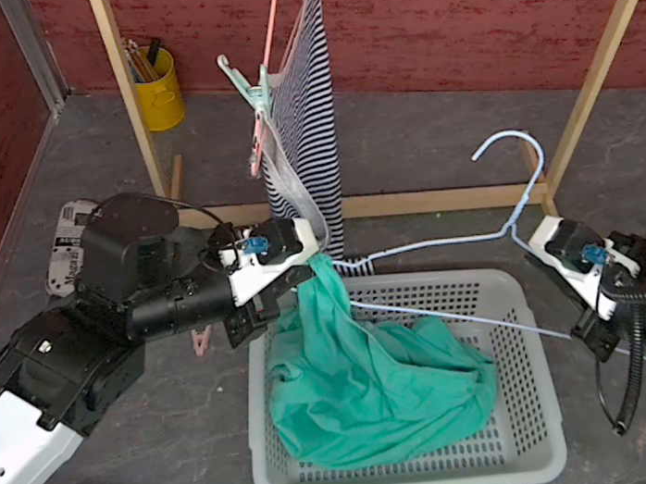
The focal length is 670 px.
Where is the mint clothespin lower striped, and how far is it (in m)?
(259, 96), 0.607 m
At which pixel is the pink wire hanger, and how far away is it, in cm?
(255, 163), 59.2 cm
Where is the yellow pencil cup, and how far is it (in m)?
(163, 109), 1.123 m
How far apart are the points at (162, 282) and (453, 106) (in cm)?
80.5
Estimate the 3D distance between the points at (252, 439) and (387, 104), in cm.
65.5
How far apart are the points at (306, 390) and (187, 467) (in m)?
0.22
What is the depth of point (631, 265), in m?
0.55
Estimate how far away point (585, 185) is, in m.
1.11
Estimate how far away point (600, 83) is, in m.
0.87
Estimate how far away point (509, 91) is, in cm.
124.0
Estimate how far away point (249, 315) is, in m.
0.57
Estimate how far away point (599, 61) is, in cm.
84.8
